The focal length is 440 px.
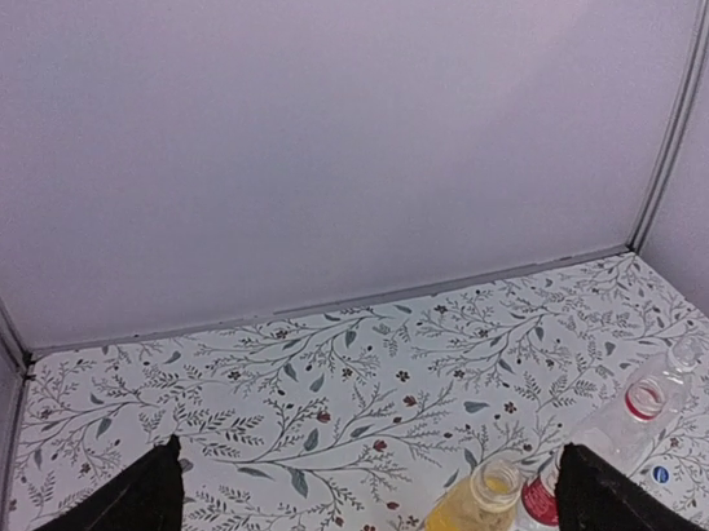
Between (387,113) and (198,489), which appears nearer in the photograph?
(198,489)

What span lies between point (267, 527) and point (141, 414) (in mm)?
210

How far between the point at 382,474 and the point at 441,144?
420 mm

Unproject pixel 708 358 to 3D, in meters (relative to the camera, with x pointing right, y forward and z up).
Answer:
(0.590, 0.563, -0.162)

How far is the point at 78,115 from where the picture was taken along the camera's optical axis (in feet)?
1.313

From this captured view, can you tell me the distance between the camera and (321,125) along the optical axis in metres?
0.505

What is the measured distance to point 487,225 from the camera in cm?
68.4

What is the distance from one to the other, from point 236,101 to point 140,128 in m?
0.113

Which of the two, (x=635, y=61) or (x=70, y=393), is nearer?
(x=70, y=393)

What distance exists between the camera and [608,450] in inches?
10.93

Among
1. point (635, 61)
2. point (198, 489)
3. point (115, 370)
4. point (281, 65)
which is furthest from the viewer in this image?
point (635, 61)

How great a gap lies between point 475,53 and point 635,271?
0.555 metres

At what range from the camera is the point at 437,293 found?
682 mm

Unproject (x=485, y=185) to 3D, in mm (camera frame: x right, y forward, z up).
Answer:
(197, 637, 120)

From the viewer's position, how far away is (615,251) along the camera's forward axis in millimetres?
830

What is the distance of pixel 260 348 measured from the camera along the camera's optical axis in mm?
577

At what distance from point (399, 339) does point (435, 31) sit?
406mm

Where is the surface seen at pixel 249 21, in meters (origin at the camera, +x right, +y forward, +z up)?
(-0.113, 0.409, 0.257)

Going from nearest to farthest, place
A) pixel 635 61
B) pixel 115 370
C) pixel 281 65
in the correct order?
pixel 281 65 → pixel 115 370 → pixel 635 61

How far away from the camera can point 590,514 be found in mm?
75

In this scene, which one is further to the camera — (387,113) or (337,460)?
(387,113)

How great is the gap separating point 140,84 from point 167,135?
6.7 cm

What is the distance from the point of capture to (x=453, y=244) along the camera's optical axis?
682 millimetres
